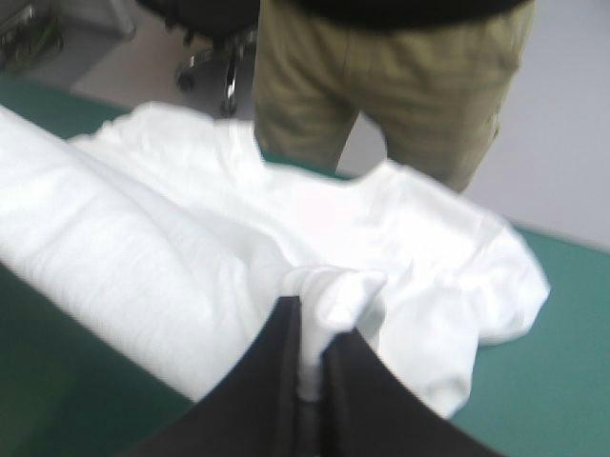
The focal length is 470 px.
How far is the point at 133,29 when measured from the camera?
2268 mm

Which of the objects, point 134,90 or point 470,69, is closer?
point 470,69

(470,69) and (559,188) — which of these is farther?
(559,188)

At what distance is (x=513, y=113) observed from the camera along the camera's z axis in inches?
59.33

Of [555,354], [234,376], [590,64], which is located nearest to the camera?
[234,376]

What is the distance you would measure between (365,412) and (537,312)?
32.8 centimetres

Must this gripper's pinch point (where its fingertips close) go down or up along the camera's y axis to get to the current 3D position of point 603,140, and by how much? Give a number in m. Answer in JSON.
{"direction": "up", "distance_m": 0.228}

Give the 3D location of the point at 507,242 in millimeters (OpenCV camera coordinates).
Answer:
(156, 28, 364)

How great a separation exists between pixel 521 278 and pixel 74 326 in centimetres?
36.1

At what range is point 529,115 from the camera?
149.5 centimetres

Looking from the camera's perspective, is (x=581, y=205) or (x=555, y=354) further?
(x=581, y=205)

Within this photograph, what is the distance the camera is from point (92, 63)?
2145 mm

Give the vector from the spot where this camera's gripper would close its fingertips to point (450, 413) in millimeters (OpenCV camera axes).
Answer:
(96, 106, 193)

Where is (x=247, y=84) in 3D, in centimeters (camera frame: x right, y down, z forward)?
(-22.8, -49.3, 189.9)

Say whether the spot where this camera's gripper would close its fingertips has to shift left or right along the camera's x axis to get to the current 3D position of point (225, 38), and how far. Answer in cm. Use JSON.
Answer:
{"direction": "left", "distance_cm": 24.2}

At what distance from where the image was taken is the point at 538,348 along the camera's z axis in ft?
1.131

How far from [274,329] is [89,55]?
95.09 inches

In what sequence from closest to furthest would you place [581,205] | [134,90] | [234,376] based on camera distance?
[234,376]
[581,205]
[134,90]

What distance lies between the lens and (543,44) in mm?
1681

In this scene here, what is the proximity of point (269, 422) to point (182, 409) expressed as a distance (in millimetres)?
315

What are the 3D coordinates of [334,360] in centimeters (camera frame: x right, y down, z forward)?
(0.6, 2.8, 8.7)

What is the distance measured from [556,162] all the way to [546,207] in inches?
6.58

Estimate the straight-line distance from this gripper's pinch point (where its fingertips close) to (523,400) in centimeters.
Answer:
27.1

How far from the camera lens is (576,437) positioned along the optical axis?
0.308 metres

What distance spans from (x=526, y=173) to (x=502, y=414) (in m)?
1.188

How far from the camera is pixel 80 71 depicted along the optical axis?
2.117 meters

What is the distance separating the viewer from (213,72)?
78.68 inches
